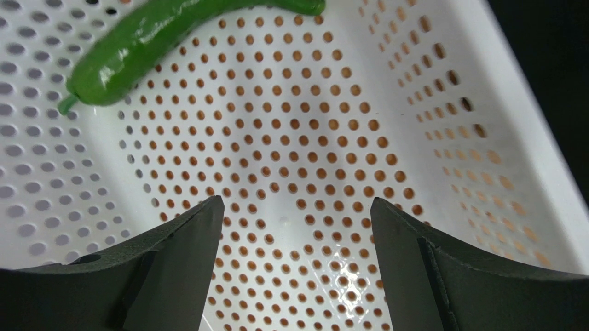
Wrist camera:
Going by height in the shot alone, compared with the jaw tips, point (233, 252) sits lower.
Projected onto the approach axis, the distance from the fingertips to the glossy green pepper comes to 78 mm.
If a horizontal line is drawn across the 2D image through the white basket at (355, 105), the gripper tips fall below it.
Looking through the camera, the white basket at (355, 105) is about 180 mm away.
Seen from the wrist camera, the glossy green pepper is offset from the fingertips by 100 mm to the left.
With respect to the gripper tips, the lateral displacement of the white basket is 34 mm to the right.
